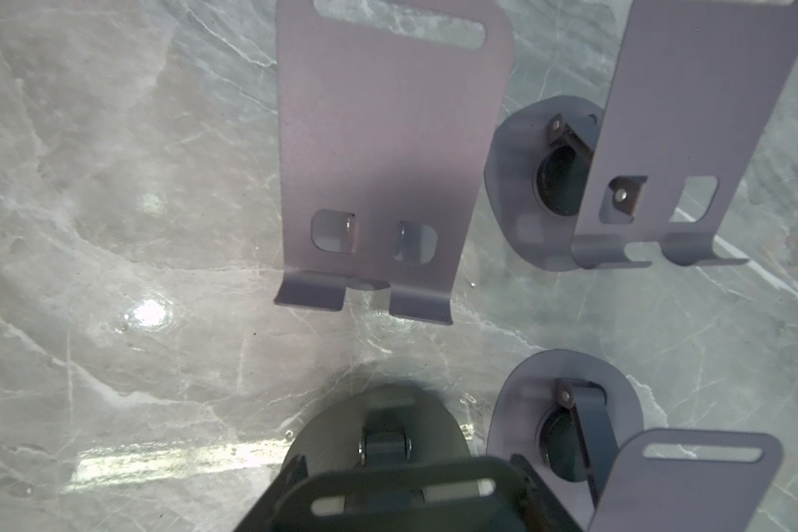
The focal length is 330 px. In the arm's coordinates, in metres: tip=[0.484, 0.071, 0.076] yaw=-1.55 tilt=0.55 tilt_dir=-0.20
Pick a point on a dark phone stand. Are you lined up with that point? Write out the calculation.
Dark phone stand: pixel (381, 421)
Going straight down, the gripper lands at: (393, 412)
Gap right in the image ≈ -0.006 m
Gap up in the image ≈ -0.003 m
Image right, in the arm's axes = (cos(yaw), sin(yaw)) = (cos(-1.55), sin(-1.55)) = (0.021, -1.000)
Image up, in the arm's axes = (-sin(yaw), cos(yaw)) = (1.000, 0.021)
Move = gap right × image right + gap up × image up = -0.006 × (0.021, -1.000) + (-0.003) × (1.000, 0.021) = (-0.003, 0.006) m
Goal = tip + move = (0.484, 0.071) + (-0.003, 0.006) = (0.481, 0.077) m
Length of the move = √((-0.003)² + 0.006²) = 0.007 m
Lined up (within 0.02 m)? 0.007 < 0.02, so yes
